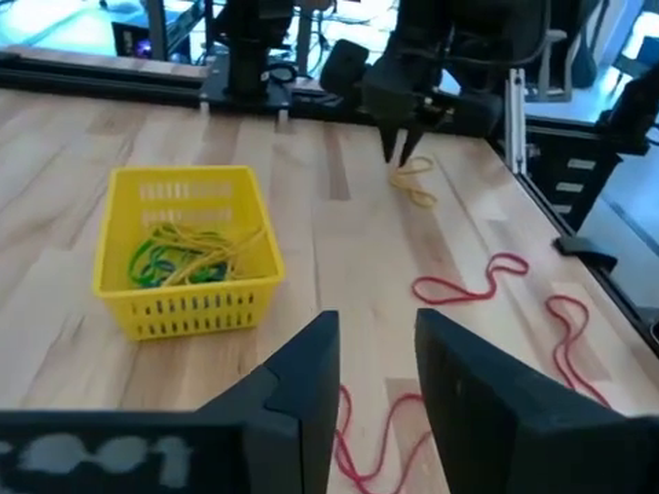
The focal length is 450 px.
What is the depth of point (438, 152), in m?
0.624
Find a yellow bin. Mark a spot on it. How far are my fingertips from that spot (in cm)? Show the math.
Where the fingertips would meet: pixel (382, 330), depth ≈ 11.0 cm
Yellow bin: pixel (198, 197), depth ≈ 38.9 cm
Forward = object depth - fingertip depth = 38.9 - 11.0 = 27.9 cm
Right of the fingertips ≈ -13.5 cm
Down from the fingertips ≈ -6.7 cm
Straight-line distance = √(forward² + right² + down²) = √(27.9² + (-13.5)² + (-6.7)²) = 31.7 cm
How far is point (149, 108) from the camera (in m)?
0.601
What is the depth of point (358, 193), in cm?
50.0
